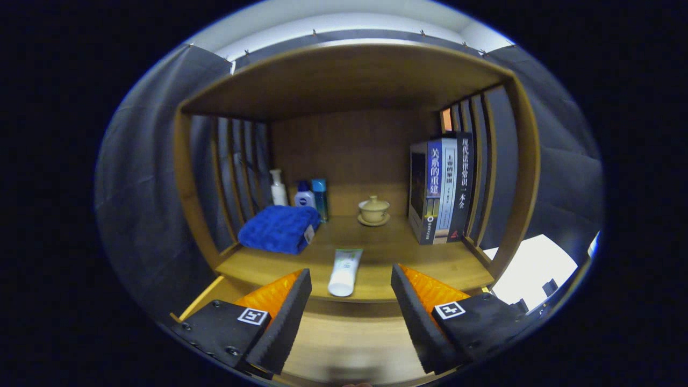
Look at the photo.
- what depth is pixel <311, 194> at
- 520 millimeters.
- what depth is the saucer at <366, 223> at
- 488 millimeters.
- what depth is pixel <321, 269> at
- 311 millimeters.
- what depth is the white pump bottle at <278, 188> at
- 532 millimeters.
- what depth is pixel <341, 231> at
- 474 millimeters.
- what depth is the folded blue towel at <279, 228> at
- 375 millimeters.
